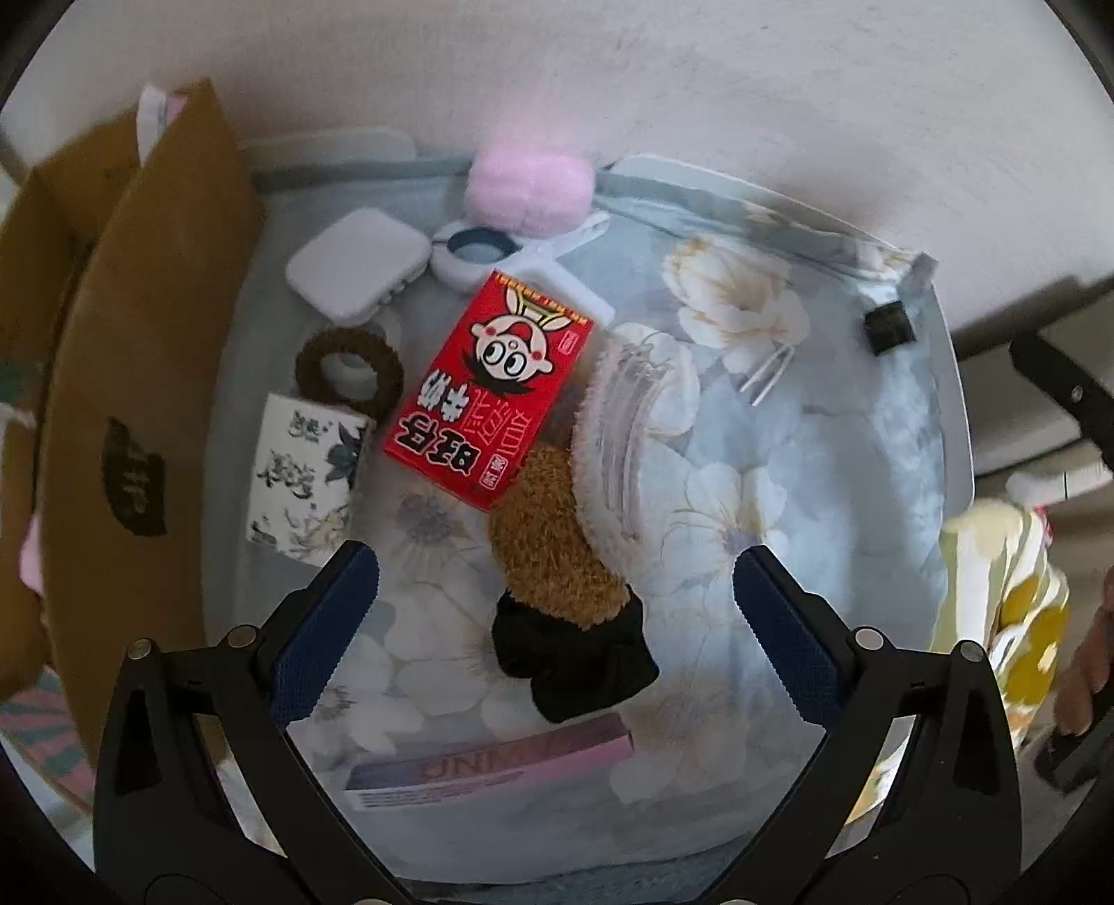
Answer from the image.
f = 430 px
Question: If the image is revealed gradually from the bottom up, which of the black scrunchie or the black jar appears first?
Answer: The black scrunchie.

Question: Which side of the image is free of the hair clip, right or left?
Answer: Left.

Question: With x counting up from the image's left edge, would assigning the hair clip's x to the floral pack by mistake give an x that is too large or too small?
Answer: Too large.

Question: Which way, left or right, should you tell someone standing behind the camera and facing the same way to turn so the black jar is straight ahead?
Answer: Right.

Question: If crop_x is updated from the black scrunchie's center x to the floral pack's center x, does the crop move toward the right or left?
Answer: Left.

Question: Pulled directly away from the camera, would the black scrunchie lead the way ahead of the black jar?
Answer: No.

